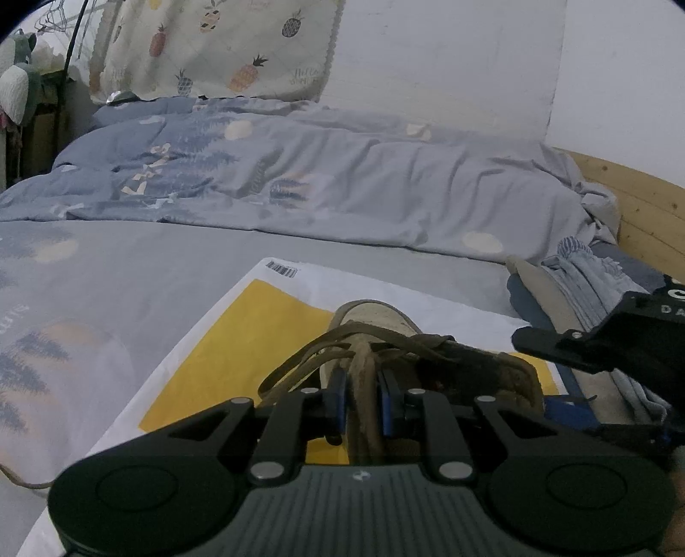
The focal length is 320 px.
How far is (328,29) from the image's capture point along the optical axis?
0.93 m

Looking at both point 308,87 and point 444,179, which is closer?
point 444,179

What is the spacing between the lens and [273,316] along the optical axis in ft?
0.96

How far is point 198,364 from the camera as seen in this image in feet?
0.70

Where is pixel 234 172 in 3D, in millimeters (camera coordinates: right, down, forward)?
(-289, -293, 653)

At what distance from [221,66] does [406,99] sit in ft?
2.56

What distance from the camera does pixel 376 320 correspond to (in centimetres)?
27.1

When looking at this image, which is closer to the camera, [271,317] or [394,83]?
[271,317]

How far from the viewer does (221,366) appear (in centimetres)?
22.2

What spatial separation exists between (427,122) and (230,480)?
4.556ft

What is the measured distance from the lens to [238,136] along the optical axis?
2.335 feet

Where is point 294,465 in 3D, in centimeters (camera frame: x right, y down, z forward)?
(-1.4, 3.5, 6.0)

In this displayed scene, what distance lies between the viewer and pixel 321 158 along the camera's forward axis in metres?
0.75

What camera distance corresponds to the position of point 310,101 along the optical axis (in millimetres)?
1039

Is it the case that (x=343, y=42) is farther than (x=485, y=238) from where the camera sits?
Yes

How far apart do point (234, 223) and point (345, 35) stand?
1.05 m

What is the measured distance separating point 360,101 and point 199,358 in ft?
4.04

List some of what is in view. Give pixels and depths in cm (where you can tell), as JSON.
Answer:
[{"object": "worn beige canvas shoe", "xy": [386, 326]}, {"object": "yellow-and-white bag", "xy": [239, 342], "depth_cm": 24.8}]
